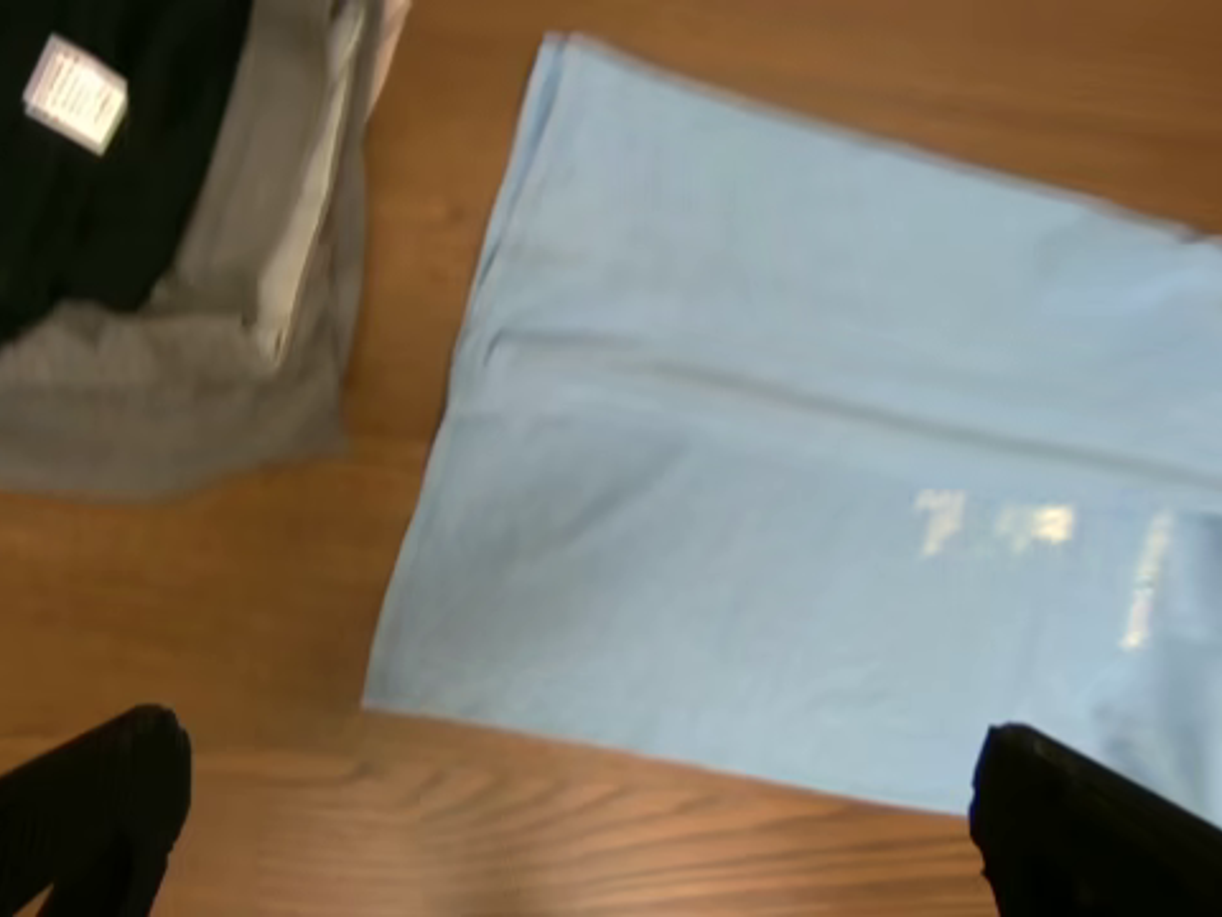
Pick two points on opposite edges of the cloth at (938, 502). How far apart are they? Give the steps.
Actual size ≈ 33.5 cm
Edge pixels: (880, 800), (1003, 175)
Apparent size = √((1003 − 880)² + (800 − 175)²) = 637 px
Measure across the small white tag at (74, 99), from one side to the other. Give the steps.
Actual size ≈ 3.0 cm
Edge pixels: (59, 131), (95, 59)
Apparent size = √((95 − 59)² + (131 − 59)²) = 80 px
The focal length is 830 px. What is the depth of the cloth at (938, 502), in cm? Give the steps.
Depth = focal length × actual size ÷ apparent size = 830 × 33.5 ÷ 637 = 43.6 cm
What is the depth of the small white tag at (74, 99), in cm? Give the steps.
Depth = focal length × actual size ÷ apparent size = 830 × 3.0 ÷ 80 = 31.1 cm
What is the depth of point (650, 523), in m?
0.42
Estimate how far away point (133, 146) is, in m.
0.31
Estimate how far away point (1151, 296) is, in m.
0.44
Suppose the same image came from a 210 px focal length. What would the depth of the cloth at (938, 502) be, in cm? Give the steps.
Depth = focal length × actual size ÷ apparent size = 210 × 33.5 ÷ 637 = 11.0 cm
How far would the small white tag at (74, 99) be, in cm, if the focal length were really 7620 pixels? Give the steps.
Depth = focal length × actual size ÷ apparent size = 7620 × 3.0 ÷ 80 = 285.8 cm
